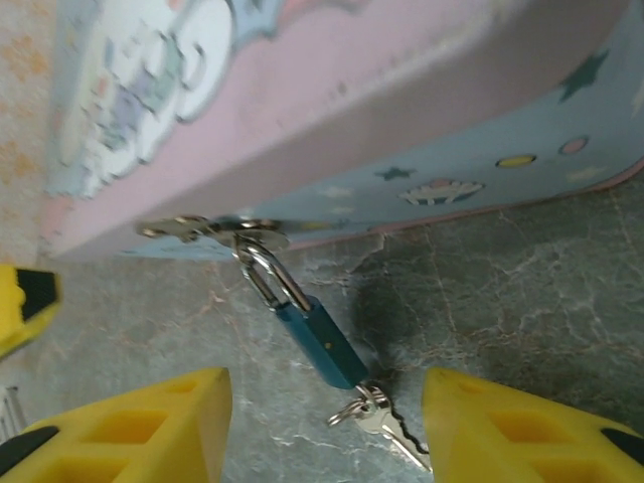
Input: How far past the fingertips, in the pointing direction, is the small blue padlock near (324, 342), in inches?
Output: About 0.5 in.
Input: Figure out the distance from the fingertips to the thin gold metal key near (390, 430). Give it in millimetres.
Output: About 38 mm.
